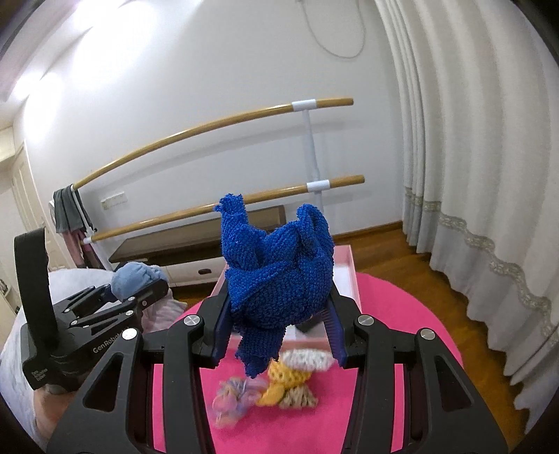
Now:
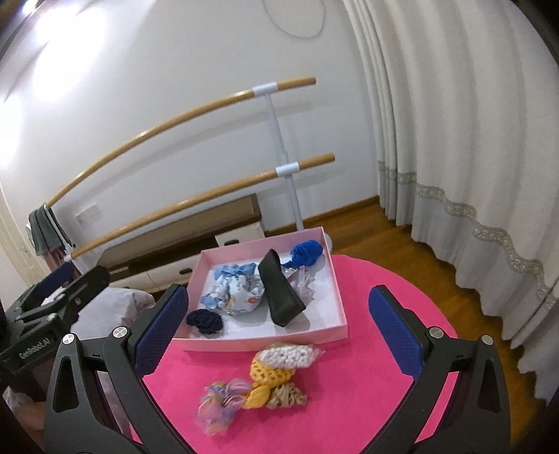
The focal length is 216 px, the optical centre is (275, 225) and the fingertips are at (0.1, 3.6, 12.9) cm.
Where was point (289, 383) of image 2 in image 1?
[303, 385]
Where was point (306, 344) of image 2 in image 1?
[326, 349]
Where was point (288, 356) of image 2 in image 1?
[309, 359]
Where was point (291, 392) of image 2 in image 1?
[304, 394]
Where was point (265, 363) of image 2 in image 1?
[286, 363]
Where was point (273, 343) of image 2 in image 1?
[295, 346]
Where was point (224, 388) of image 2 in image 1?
[241, 383]
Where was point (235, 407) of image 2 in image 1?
[249, 402]
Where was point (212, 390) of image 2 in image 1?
[230, 384]
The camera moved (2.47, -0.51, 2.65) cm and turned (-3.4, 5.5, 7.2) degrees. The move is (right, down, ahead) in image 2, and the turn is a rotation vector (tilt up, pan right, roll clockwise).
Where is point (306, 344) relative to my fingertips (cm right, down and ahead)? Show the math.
Match in image 1: (326, 349)
Lens distortion: too large to triangulate
Estimated depth ≈ 28.1 cm
Right of the camera ≈ 4.6 cm
Down from the camera ≈ 17.5 cm
From the fingertips = (right, down, depth) − fingertips = (4.6, 17.5, 28.1) − (0.1, 3.6, 12.9) = (4.5, 13.9, 15.2) cm
Between the fingers? no
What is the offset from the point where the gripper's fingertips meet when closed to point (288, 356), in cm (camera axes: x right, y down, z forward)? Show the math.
Match in image 1: (309, 359)
Lens distortion: too large to triangulate
Estimated depth ≈ 22.3 cm
Right of the camera ≈ 1.5 cm
Down from the camera ≈ 15.7 cm
From the fingertips = (right, down, depth) − fingertips = (1.5, 15.7, 22.3) − (0.1, 3.6, 12.9) = (1.4, 12.1, 9.4) cm
Between the fingers? no
